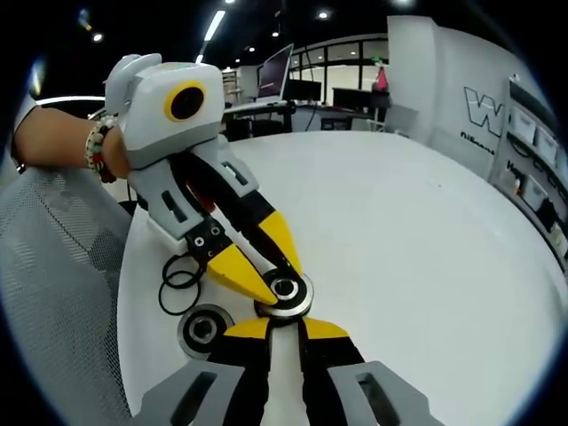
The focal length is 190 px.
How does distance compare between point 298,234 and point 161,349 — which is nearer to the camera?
point 161,349

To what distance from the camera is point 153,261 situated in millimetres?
164

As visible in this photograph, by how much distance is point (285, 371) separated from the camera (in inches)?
3.79

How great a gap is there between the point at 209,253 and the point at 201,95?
0.097 metres

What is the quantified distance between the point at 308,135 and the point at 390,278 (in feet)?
1.806

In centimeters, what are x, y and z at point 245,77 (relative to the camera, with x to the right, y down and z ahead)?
(-98.9, -357.9, 341.1)

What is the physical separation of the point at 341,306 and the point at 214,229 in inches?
4.34

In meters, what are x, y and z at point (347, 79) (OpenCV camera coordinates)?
(1.142, -2.735, 2.577)

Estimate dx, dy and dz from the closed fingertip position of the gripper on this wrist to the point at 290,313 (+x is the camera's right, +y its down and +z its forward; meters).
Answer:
(-0.001, -0.004, -0.012)

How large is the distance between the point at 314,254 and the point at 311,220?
0.173 ft

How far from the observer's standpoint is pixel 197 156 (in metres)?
0.121

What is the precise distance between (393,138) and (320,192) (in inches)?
28.11

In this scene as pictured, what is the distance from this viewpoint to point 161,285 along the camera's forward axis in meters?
0.141

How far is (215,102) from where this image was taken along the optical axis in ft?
0.320

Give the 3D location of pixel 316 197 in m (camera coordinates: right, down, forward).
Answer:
(0.042, -0.039, 0.259)

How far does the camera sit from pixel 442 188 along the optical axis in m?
0.318

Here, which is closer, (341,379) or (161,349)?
(341,379)

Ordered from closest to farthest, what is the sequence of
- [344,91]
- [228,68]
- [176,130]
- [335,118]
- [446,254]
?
[176,130], [446,254], [335,118], [344,91], [228,68]

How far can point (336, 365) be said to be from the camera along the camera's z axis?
58 millimetres

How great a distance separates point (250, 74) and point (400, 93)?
361.1cm

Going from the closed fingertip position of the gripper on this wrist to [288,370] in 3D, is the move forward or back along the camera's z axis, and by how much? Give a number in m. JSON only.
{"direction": "back", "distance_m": 0.029}

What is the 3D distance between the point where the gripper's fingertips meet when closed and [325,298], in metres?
0.031

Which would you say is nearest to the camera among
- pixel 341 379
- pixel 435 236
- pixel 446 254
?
pixel 341 379

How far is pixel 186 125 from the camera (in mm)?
91

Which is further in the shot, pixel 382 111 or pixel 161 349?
pixel 382 111

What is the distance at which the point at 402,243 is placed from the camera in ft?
0.615

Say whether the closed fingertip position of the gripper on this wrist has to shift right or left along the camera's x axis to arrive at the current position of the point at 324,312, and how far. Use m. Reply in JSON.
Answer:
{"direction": "right", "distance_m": 0.025}
